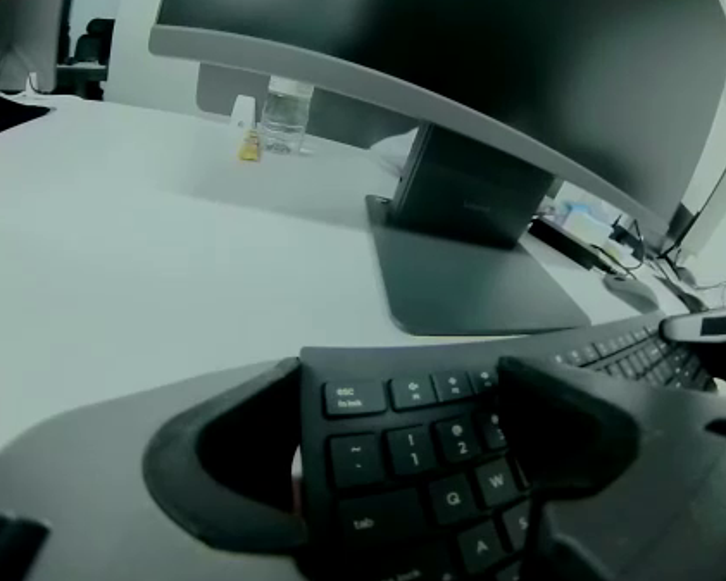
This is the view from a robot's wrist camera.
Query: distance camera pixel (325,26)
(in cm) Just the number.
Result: 8.7
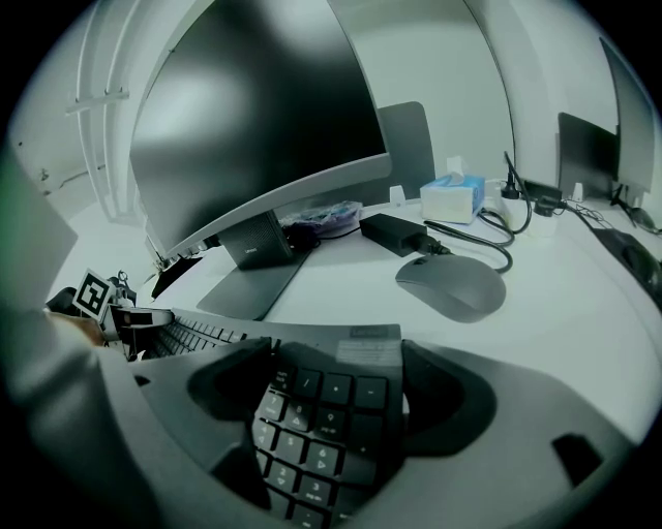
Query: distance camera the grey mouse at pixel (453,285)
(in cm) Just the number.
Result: 11.9
